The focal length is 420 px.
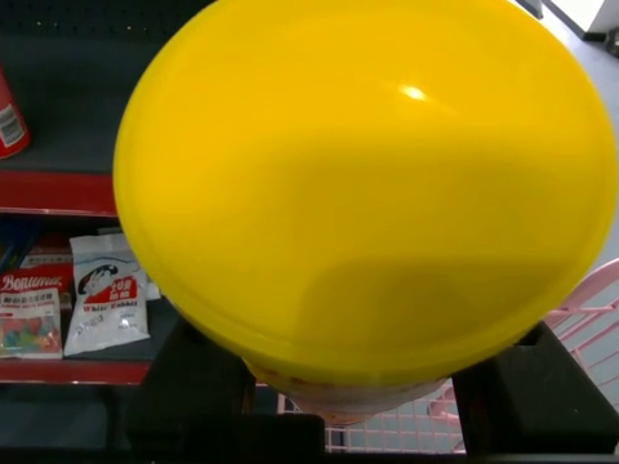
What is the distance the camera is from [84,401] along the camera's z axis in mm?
1033

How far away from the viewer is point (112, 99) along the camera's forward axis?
1.575ft

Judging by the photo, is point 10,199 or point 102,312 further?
point 102,312

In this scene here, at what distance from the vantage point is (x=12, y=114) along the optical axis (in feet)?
1.236

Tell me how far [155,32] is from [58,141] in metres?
0.255

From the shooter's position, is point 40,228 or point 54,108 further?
point 40,228

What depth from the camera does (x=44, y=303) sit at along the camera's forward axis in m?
0.722

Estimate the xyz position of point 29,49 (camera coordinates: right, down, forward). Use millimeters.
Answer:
(-370, -241, 559)

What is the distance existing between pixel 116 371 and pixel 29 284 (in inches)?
8.71

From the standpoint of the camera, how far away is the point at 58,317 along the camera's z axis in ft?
2.353

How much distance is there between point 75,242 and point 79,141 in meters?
0.422

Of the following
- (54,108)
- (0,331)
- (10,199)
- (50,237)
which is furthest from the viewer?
(50,237)

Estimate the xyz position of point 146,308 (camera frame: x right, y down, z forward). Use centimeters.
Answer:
(-28.5, 13.5, 74.2)

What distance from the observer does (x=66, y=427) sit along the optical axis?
1.001 meters

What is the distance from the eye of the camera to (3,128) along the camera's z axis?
1.220 feet

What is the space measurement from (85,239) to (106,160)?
17.71 inches

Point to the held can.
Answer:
[366, 193]

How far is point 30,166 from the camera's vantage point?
385 mm
